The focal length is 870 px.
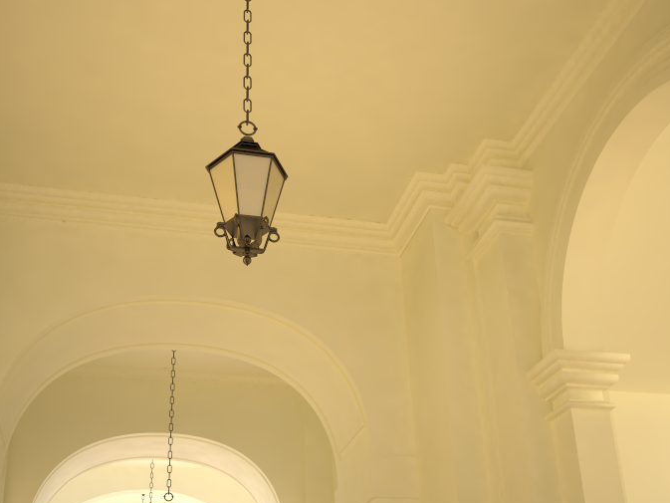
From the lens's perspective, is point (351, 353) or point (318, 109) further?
point (351, 353)

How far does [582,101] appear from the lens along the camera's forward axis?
7.43 m

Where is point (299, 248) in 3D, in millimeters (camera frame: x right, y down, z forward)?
(-384, -23, 9500)

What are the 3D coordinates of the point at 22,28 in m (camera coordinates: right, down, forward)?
(-2.40, -1.69, 7.05)

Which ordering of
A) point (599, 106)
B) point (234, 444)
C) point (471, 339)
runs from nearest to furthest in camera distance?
point (599, 106), point (471, 339), point (234, 444)

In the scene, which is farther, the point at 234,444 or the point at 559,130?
the point at 234,444

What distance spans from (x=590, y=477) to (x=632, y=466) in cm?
848

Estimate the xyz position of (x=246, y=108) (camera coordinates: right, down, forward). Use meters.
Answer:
(-0.78, -1.25, 7.94)

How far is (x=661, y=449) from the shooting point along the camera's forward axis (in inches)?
575

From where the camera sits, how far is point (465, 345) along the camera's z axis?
823 centimetres

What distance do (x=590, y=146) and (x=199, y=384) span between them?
7.90m

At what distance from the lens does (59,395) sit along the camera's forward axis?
41.3ft

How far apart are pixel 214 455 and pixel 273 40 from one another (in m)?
7.93

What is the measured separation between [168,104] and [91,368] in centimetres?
618

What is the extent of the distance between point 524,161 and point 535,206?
543mm

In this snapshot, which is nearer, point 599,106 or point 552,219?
point 599,106

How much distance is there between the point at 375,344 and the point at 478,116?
258 centimetres

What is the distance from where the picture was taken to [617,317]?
12284 millimetres

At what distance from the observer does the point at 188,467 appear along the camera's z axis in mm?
17700

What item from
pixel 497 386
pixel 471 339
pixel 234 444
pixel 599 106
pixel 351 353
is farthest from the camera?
pixel 234 444

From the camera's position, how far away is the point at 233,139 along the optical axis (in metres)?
8.32

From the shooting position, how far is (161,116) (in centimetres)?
800

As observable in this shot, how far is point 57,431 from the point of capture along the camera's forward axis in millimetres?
12324
